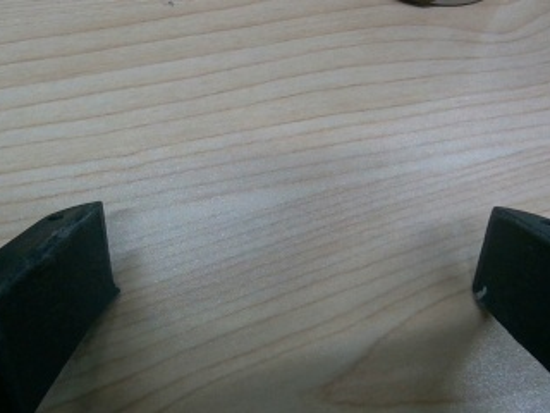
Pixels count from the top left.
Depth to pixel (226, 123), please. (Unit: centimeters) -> 12 centimeters
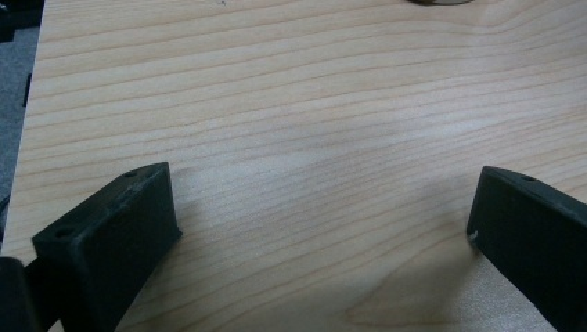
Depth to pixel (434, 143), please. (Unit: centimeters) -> 11 centimeters
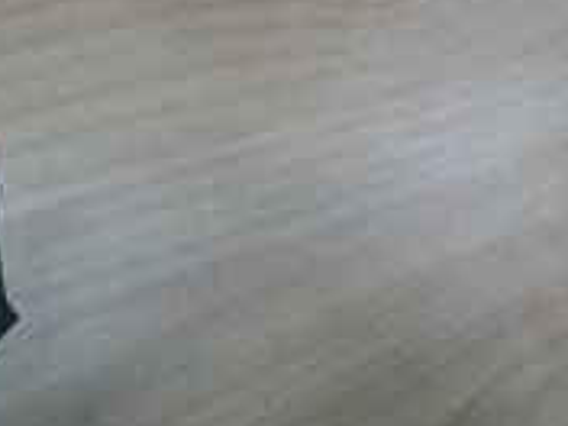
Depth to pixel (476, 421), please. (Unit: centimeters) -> 12 centimeters
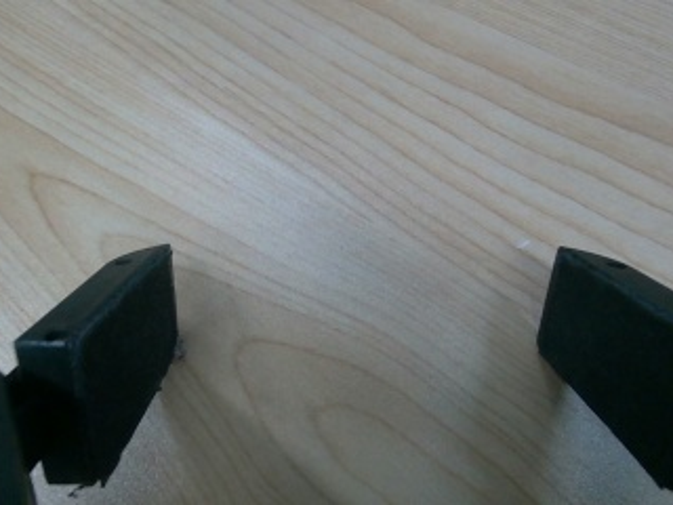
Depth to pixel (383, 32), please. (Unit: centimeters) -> 15 centimeters
